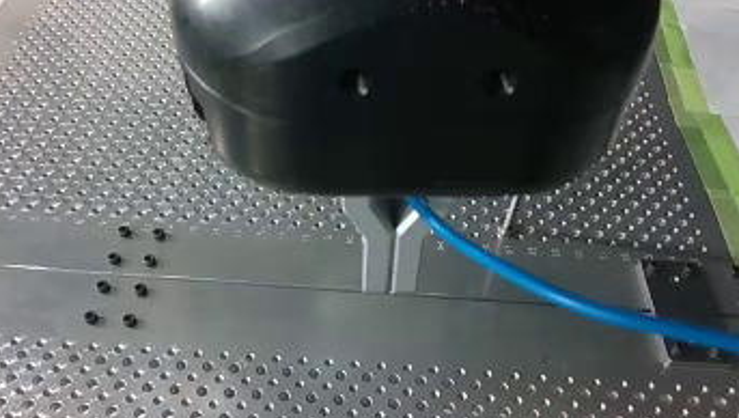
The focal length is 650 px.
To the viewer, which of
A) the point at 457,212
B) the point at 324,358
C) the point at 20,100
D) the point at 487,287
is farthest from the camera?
the point at 20,100

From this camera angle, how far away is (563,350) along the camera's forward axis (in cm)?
50.9

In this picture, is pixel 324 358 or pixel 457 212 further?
pixel 457 212

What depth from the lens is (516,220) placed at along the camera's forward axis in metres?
0.602

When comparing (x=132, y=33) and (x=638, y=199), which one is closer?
(x=638, y=199)

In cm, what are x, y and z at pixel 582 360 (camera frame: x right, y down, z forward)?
(16.3, 11.7, 50.4)

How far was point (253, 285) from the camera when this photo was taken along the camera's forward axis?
1.754 feet

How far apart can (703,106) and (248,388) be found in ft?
1.875

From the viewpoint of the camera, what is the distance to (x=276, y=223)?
585 mm

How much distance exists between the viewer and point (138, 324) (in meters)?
0.503

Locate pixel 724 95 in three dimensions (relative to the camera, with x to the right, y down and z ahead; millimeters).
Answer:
(392, -124, 750)

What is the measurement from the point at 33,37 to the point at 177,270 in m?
0.404

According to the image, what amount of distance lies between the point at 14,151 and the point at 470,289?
1.491ft

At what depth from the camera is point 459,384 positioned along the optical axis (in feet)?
1.584

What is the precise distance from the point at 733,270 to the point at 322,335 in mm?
357

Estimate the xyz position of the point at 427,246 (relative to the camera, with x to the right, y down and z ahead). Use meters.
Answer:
(0.051, 0.033, 0.575)

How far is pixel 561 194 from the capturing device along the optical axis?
62.9 centimetres

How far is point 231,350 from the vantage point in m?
0.492

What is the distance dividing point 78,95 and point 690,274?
619 millimetres

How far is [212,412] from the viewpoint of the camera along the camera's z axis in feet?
1.496

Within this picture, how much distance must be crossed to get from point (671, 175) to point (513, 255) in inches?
7.83

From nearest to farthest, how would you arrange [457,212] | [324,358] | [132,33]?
[324,358]
[457,212]
[132,33]

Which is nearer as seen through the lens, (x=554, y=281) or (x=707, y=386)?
(x=707, y=386)
